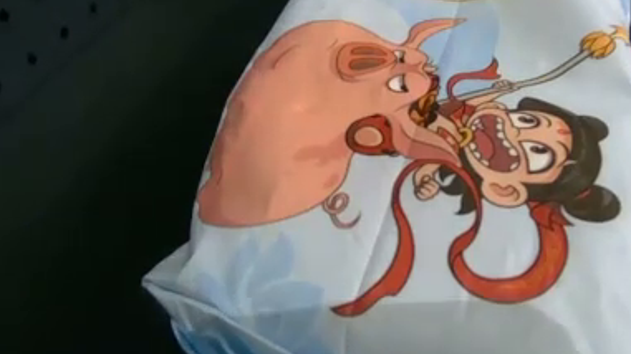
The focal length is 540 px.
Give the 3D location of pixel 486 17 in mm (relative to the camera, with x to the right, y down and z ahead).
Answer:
(28, -27, 88)

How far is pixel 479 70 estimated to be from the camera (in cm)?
8.0

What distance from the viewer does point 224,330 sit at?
6.4 cm

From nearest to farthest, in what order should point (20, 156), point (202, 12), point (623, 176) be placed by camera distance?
point (623, 176) < point (20, 156) < point (202, 12)

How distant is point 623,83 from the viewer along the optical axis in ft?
0.237

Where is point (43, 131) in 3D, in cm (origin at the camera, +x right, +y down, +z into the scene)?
(-13.2, -2.1, 28.3)

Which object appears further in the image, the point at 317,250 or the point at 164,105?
the point at 164,105

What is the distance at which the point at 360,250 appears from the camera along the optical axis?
6.4 centimetres

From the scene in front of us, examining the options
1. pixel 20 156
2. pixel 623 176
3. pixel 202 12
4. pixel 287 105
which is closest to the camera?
pixel 623 176

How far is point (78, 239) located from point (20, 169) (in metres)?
0.055

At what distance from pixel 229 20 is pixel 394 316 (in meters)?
0.304

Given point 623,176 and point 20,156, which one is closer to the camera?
point 623,176

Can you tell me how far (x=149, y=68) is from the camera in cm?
31.1

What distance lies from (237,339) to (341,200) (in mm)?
21

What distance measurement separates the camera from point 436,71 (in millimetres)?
82

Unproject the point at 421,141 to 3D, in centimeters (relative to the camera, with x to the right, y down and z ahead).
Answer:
(1.4, -0.5, 7.3)

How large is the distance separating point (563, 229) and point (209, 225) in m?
0.045

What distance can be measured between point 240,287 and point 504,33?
0.187 feet

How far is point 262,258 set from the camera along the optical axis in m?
0.068

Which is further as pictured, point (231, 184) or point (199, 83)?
point (199, 83)

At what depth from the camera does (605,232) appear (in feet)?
0.190

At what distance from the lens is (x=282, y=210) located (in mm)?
71

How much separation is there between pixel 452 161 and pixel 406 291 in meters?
0.020
